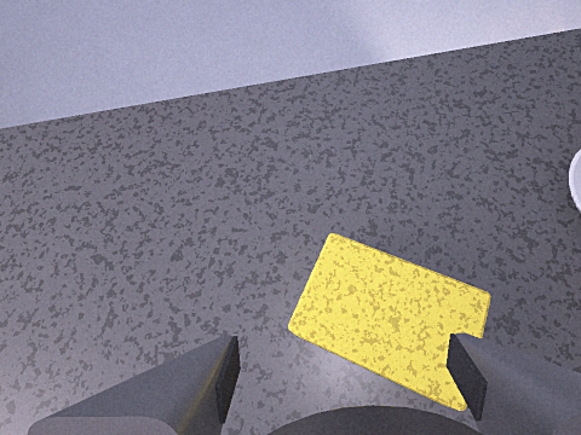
Input: Let me check the distance from the sponge at (389, 315) to the spot at pixel (317, 286).
Output: 4.6 cm
Input: Which is nearer in depth, the spot at pixel (505, 193) or the sponge at (389, 315)?
Output: the sponge at (389, 315)
Input: distance from camera to the spot at pixel (52, 27)?
Output: 166.5 cm
Input: the depth at the spot at pixel (118, 249)?
Output: 27.3 cm
Input: Is the distance from the camera to the spot at pixel (317, 286) greater than the distance to the spot at pixel (93, 54)?
Output: nope
Input: Depth to the spot at pixel (401, 15), please.
Output: 143.5 cm
Input: Estimate the distance that separates the spot at pixel (505, 193) and the spot at pixel (401, 15).
Output: 151.8 cm
Input: For this image, determine the depth of the spot at pixel (492, 140).
Output: 27.4 cm
